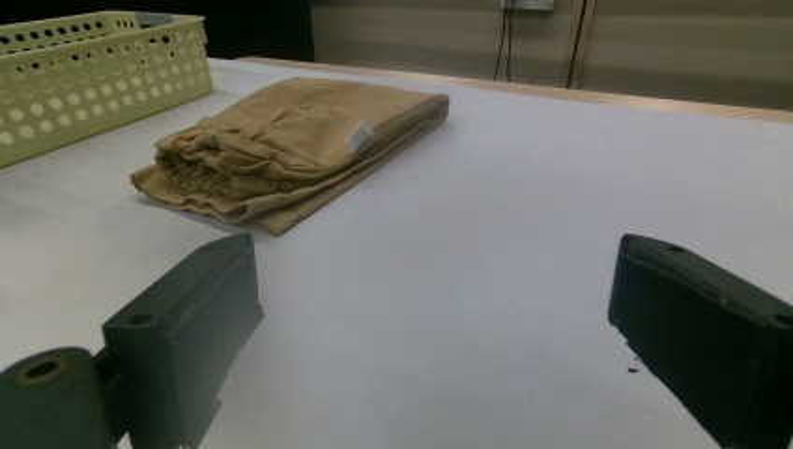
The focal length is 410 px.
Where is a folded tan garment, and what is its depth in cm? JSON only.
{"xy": [288, 144], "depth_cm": 28.7}
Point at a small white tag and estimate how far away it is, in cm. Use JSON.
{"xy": [360, 137], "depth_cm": 29.2}
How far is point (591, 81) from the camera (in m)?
1.381
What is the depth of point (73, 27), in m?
0.523
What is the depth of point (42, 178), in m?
0.328
